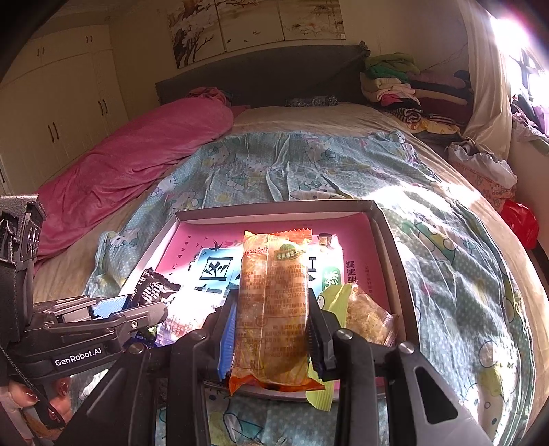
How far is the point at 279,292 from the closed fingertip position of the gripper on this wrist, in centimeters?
2.7

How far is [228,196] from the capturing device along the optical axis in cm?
39.0

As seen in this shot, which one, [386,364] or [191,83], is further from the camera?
[191,83]

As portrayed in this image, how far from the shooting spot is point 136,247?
1.026 feet

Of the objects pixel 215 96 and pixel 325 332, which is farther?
pixel 215 96

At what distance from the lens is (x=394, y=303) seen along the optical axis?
169 millimetres

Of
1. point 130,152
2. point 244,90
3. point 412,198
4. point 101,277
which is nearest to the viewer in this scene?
point 101,277

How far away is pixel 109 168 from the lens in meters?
0.477

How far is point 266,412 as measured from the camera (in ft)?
0.409

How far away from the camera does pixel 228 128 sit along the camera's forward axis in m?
0.938

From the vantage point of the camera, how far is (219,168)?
0.505 meters

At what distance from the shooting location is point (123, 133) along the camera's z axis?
54.5 centimetres

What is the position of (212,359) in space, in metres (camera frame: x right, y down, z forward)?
(-0.023, 0.046, 0.070)

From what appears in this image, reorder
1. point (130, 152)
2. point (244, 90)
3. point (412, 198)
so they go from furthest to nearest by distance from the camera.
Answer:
1. point (244, 90)
2. point (130, 152)
3. point (412, 198)

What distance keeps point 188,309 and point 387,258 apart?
20.6cm

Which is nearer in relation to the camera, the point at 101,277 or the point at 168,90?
the point at 101,277

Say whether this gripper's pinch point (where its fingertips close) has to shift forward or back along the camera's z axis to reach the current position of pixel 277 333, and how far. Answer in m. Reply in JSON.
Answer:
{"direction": "back", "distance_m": 0.034}

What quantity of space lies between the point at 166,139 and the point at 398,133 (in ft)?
2.578

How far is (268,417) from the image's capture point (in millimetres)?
122

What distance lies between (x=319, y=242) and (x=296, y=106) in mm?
1617

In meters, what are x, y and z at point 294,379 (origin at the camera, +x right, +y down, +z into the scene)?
(0.011, 0.068, 0.086)

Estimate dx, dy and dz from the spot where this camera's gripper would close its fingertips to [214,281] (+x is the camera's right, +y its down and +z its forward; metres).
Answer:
(-0.067, 0.012, 0.106)

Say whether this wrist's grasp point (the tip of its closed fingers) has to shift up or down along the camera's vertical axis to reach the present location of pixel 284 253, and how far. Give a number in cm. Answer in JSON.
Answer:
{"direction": "up", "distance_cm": 2.9}

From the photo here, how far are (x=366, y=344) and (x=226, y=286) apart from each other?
0.181 meters

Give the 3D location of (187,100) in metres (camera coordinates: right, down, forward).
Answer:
(-0.372, -0.620, 0.730)

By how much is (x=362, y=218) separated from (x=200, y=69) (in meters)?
2.300

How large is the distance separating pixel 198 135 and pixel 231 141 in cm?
28.7
